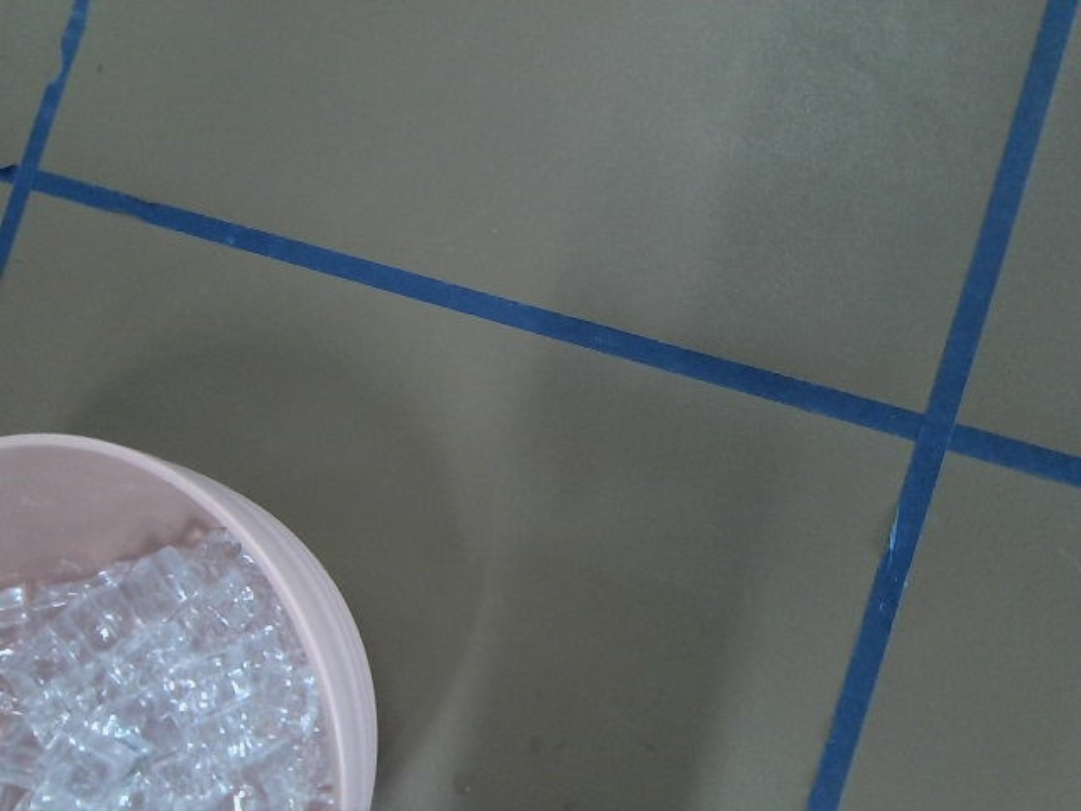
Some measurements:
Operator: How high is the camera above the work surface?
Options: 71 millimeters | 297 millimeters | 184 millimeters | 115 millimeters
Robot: 297 millimeters
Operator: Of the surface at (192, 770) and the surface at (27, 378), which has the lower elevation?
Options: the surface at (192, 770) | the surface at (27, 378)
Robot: the surface at (27, 378)
